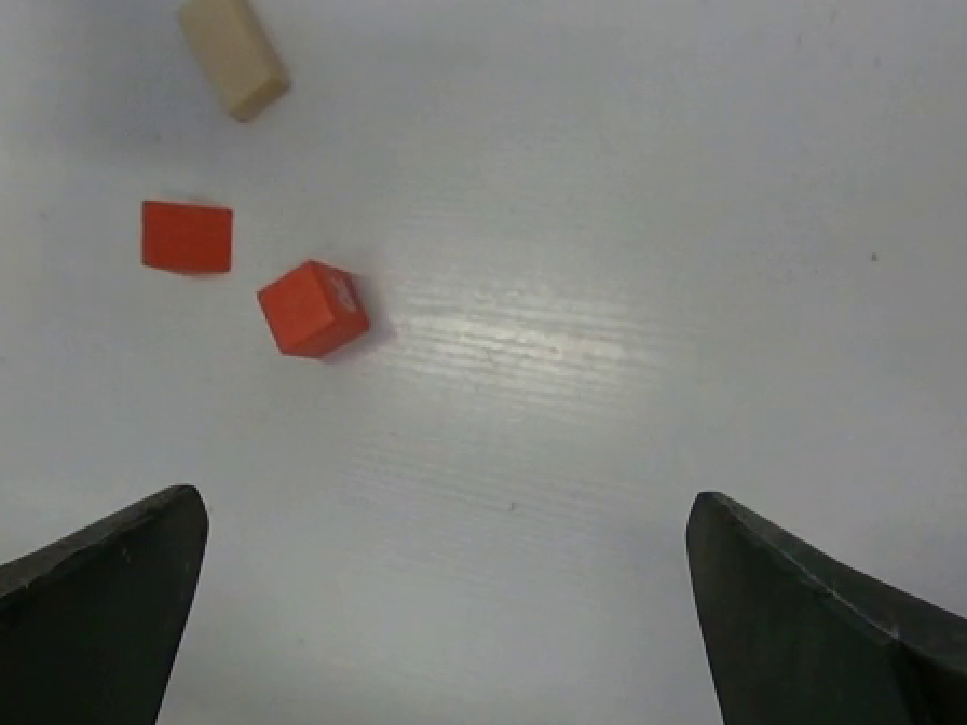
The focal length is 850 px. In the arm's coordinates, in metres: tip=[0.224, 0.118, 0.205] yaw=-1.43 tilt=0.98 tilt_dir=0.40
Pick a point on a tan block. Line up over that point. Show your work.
Tan block: at (247, 74)
Spot straight below the gripper: (638, 479)
Offset right in the image ≈ -0.163 m
Offset up in the image ≈ 0.174 m
Image right, in the arm's axes = (cos(yaw), sin(yaw)) = (cos(-1.43), sin(-1.43)) = (0.140, -0.990)
Image up, in the arm's axes = (-sin(yaw), cos(yaw)) = (0.990, 0.140)
Move = offset right · image right + offset up · image up = -0.163 · (0.140, -0.990) + 0.174 · (0.990, 0.140) = (0.149, 0.186) m
Target = tip + move = (0.224, 0.118) + (0.149, 0.186) = (0.373, 0.304) m
Distance to move = √(0.149² + 0.186²) = 0.238 m
Lined up to begin with (within 0.02 m)? 0.238 ≥ 0.02, so no
